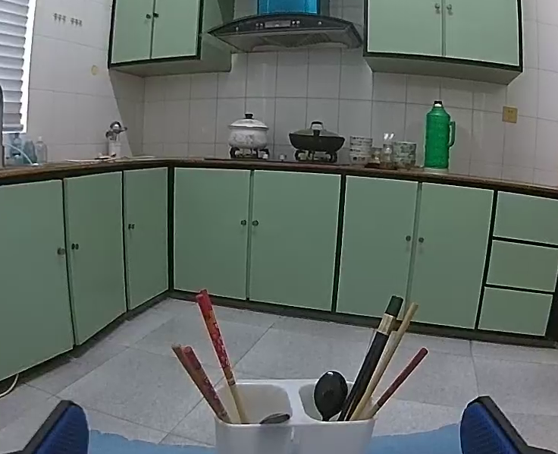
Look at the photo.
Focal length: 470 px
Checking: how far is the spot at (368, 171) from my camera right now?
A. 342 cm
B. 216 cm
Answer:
B
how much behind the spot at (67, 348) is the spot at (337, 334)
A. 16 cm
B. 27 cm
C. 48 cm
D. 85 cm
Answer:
C
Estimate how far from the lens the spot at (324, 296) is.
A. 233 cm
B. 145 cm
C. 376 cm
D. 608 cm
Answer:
A
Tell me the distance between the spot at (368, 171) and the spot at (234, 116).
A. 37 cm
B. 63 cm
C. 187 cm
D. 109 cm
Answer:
D
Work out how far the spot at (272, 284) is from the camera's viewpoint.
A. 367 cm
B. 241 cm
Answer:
B
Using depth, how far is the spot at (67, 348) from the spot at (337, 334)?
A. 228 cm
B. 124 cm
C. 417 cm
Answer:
B
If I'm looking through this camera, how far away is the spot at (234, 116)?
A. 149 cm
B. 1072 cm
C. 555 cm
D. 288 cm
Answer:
D
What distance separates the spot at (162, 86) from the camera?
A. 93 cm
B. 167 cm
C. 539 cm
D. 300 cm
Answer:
D
